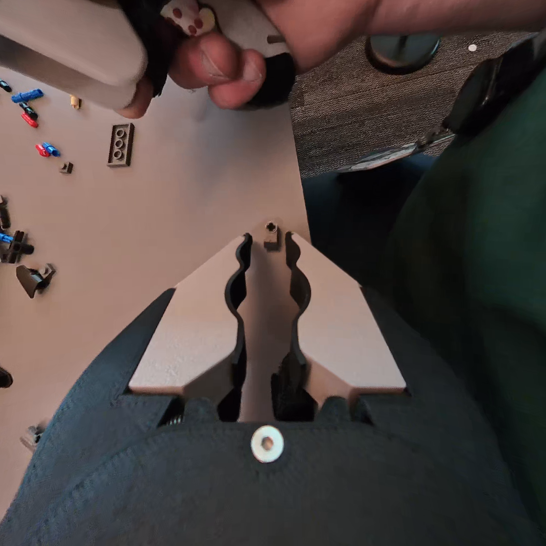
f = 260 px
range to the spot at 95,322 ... 0.170 meters
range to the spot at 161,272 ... 0.166 meters
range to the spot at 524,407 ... 0.080 meters
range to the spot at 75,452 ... 0.052 meters
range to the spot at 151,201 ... 0.173 meters
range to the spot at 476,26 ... 0.140 meters
